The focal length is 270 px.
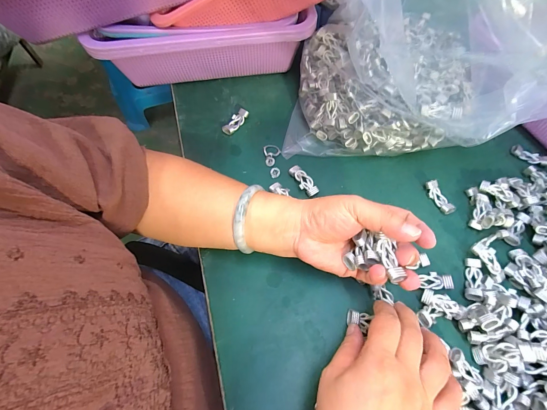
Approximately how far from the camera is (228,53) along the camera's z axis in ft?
1.17

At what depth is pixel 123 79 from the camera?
1114mm

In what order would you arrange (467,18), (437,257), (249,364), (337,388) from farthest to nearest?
(467,18)
(437,257)
(249,364)
(337,388)

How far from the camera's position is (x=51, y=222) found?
0.613 ft

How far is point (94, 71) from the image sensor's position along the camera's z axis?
149.5 cm

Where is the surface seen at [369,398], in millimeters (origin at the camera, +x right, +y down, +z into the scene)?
(65, 130, 190)

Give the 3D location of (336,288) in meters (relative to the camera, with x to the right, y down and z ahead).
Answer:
(0.066, 0.086, 0.291)

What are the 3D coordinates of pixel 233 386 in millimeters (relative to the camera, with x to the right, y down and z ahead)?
(-35, 162, 255)

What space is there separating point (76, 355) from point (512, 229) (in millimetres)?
422

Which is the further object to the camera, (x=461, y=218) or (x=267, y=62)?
(x=267, y=62)

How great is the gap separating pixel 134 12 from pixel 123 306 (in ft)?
1.07

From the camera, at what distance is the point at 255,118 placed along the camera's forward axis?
1.295ft

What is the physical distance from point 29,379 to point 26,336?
2.0 centimetres

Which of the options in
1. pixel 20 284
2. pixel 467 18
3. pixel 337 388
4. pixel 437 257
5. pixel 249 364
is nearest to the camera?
pixel 20 284

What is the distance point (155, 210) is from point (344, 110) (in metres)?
0.25

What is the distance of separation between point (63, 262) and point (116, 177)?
0.09 metres

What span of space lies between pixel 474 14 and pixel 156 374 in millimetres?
557

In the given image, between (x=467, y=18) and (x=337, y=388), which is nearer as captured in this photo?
(x=337, y=388)

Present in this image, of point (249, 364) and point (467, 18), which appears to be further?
point (467, 18)

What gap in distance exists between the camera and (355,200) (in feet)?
0.73

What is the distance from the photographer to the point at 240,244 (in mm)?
258

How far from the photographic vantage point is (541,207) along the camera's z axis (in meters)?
0.32

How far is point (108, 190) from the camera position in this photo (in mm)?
239
